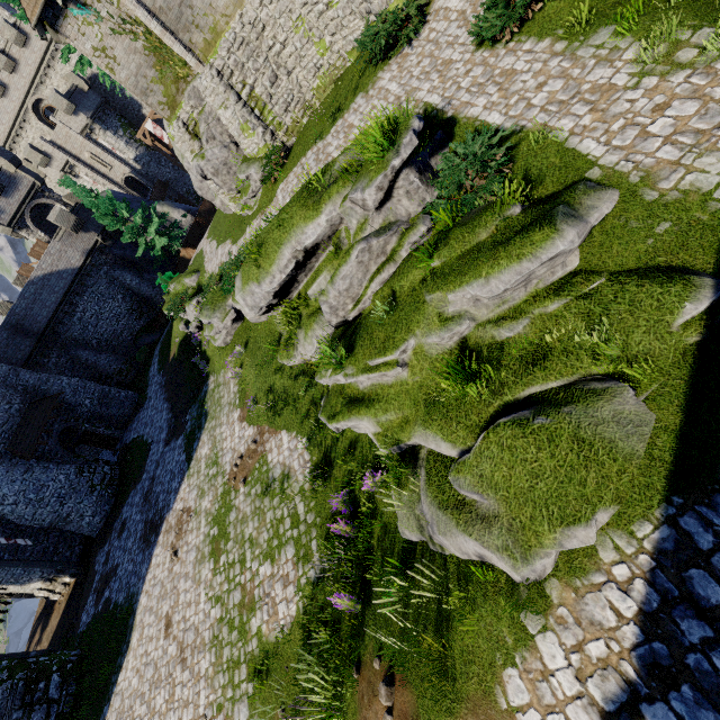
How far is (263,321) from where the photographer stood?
16750 mm

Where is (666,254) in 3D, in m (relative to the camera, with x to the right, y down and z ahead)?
(4.31, -1.48, 5.06)

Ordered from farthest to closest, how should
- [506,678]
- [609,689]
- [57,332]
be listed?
1. [57,332]
2. [506,678]
3. [609,689]

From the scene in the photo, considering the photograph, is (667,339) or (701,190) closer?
(667,339)

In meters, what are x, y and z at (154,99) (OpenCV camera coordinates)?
(-10.58, -13.42, 18.55)

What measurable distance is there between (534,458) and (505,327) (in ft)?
7.23

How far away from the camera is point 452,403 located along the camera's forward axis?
6094 mm

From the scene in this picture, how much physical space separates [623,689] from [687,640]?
2.74 feet

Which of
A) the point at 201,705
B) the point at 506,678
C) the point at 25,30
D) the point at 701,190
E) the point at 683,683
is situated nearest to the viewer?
the point at 683,683

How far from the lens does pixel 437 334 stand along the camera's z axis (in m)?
6.54

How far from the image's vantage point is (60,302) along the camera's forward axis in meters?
32.3

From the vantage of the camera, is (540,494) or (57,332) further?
(57,332)

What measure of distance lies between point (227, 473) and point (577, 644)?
44.5 feet

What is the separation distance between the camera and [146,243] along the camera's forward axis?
31.9 metres

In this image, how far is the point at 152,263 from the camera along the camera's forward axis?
3525 cm

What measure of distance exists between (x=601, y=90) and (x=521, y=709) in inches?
388

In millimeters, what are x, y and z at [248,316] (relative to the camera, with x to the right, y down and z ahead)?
(-5121, -1981, 16469)

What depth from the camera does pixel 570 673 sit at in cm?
409

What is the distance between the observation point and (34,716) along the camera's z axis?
1627 cm

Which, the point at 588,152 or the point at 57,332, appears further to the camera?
the point at 57,332

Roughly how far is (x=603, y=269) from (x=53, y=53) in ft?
200

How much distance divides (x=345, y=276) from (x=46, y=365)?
118 feet

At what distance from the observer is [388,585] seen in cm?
685
